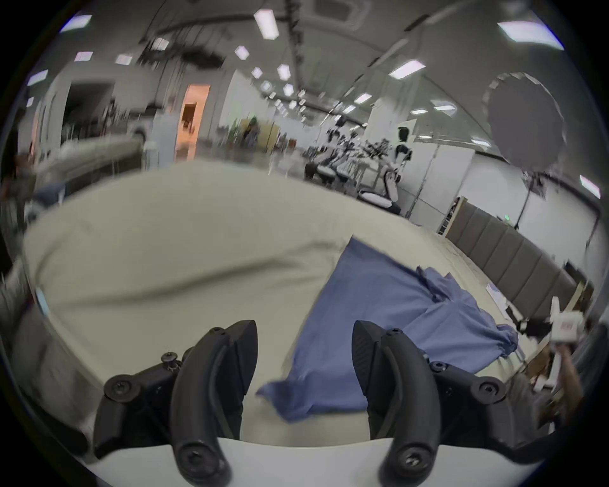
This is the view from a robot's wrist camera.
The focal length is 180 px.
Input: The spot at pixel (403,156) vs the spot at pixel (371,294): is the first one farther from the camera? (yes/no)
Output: yes
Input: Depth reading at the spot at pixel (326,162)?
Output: 13.2 ft
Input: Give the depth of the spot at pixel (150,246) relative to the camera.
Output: 0.9 ft
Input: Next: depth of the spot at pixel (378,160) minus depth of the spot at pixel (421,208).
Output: -2.2 ft
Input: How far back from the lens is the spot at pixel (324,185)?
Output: 12.4 ft
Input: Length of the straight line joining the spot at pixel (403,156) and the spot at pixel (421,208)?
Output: 4.3 ft
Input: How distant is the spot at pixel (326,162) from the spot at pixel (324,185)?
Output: 2.4 ft
